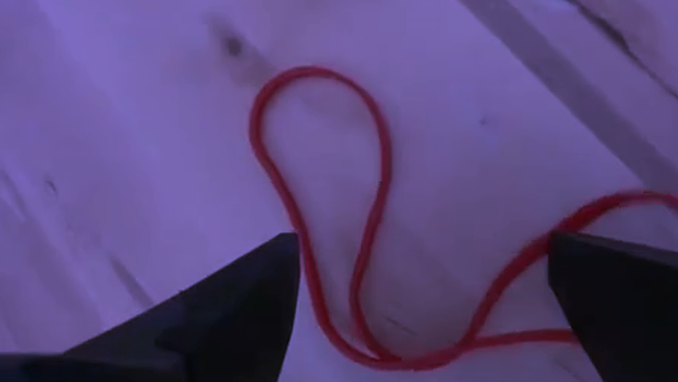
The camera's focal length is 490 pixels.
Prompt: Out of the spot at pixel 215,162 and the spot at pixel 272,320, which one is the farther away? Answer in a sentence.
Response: The spot at pixel 215,162 is the farther one.

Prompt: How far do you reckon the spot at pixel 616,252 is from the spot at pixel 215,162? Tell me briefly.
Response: Approximately 10.0 centimeters.

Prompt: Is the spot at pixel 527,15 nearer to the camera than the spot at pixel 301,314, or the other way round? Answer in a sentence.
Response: The spot at pixel 527,15 is nearer the lens.

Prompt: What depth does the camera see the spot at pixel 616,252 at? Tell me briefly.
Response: Close to 8.1 centimeters.

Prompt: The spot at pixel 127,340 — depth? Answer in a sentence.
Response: The spot at pixel 127,340 sits about 6.6 centimeters away.

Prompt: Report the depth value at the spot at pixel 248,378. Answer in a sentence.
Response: The camera is 8.0 centimeters from the spot at pixel 248,378.

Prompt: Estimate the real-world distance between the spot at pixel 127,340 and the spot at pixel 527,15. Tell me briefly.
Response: 10.1 centimeters or so.

